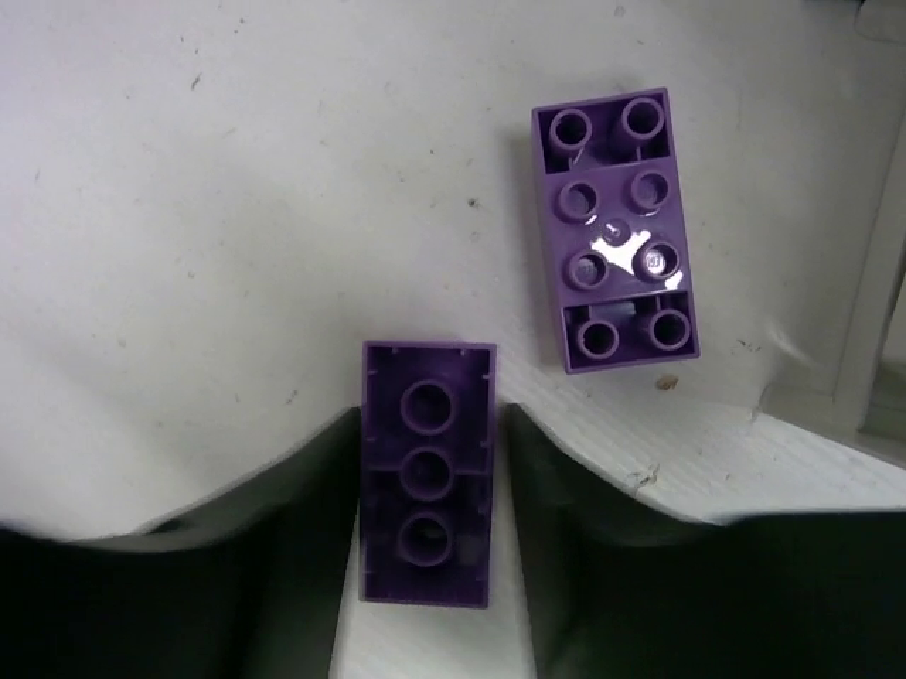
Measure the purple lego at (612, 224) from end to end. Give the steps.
True size ~ 6.1 cm
Opposite edges: (596, 100), (630, 364)
Apparent size = sqrt((630 - 596)**2 + (364 - 100)**2) = 266 px
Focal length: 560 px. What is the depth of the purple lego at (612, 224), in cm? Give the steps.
Distance from the camera = focal length * true size / apparent size = 560 * 6.1 / 266 = 12.8 cm
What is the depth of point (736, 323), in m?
0.147
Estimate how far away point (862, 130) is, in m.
0.142
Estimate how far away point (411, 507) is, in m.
0.134
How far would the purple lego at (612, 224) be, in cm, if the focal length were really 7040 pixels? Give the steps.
Distance from the camera = focal length * true size / apparent size = 7040 * 6.1 / 266 = 161.4 cm
